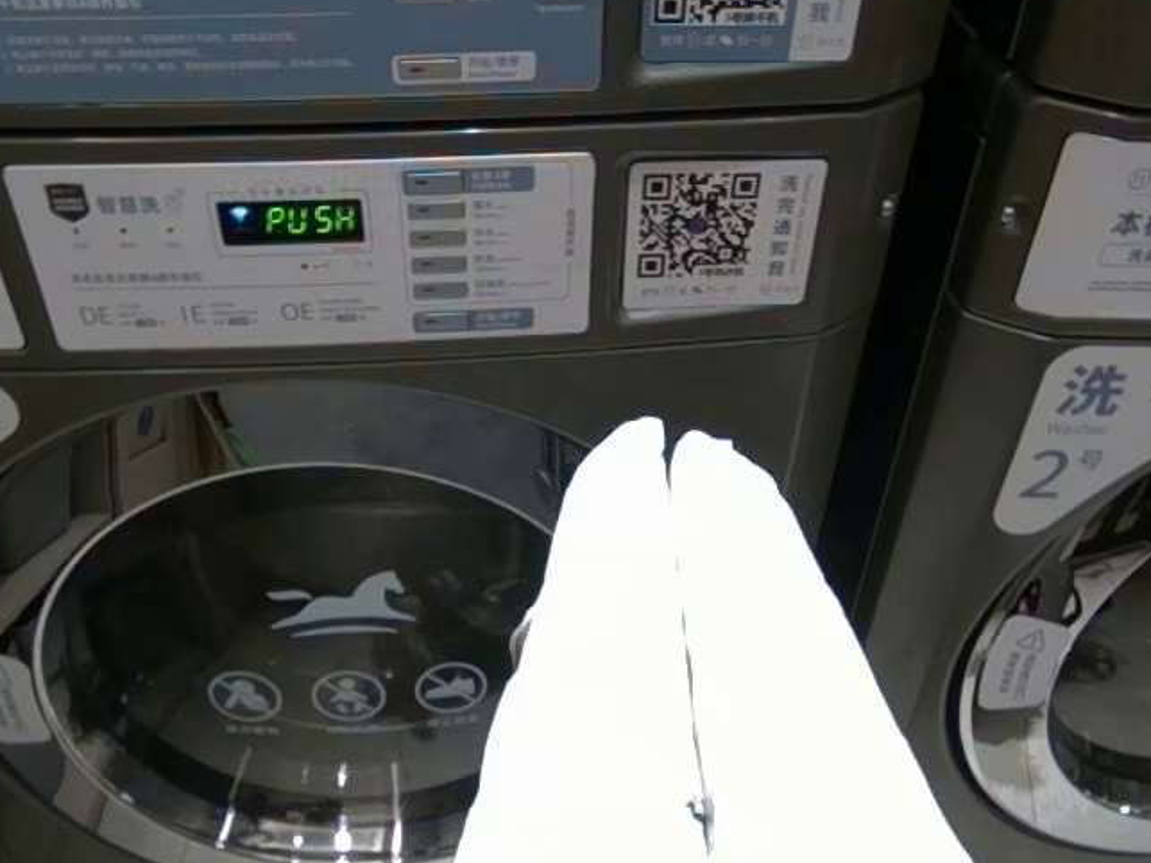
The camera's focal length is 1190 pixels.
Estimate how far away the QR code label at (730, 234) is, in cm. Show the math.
Real size ≈ 9.7 cm
Endpoints: (630, 236), (812, 234)
Apparent size = √((812 - 630)² + (236 - 234)²) = 182 px
Depth = focal length × real size / apparent size = 1190 × 9.7 / 182 = 63.4 cm
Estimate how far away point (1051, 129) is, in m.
0.598
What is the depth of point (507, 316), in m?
0.629
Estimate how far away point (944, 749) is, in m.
0.943
